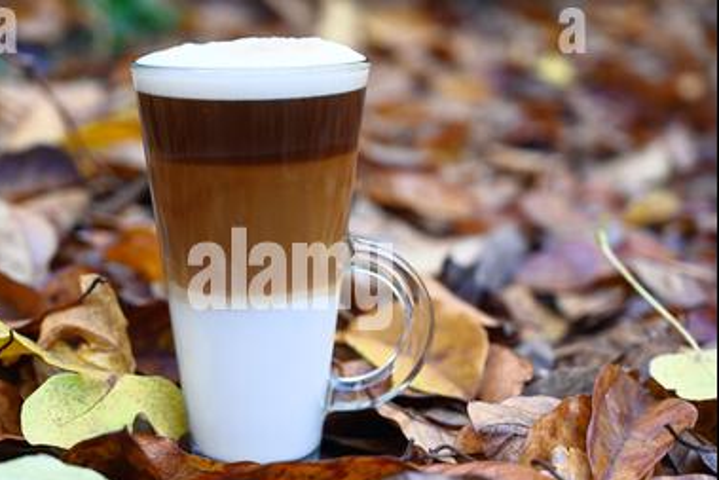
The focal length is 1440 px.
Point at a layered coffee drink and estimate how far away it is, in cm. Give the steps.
Pixel: (251, 217)
Endpoints: (251, 38), (258, 460)
Apparent size = √((258 − 251)² + (460 − 38)²) = 422 px
Physical size ≈ 15.1 cm
Depth = focal length × physical size ÷ apparent size = 1440 × 15.1 ÷ 422 = 51.5 cm
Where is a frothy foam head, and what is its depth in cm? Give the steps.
Pixel: (251, 69)
Endpoints: (133, 73), (367, 67)
Apparent size = √((367 − 133)² + (73 − 67)²) = 234 px
Physical size ≈ 8.1 cm
Depth = focal length × physical size ÷ apparent size = 1440 × 8.1 ÷ 234 = 49.8 cm
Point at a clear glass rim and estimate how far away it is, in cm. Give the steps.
Pixel: (257, 69)
Endpoints: (131, 69), (370, 65)
Apparent size = √((370 − 131)² + (69 − 65)²) = 239 px
Physical size ≈ 8.3 cm
Depth = focal length × physical size ÷ apparent size = 1440 × 8.3 ÷ 239 = 50.0 cm
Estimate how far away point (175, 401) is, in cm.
57.5
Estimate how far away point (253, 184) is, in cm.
50.4
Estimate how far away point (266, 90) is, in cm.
48.9
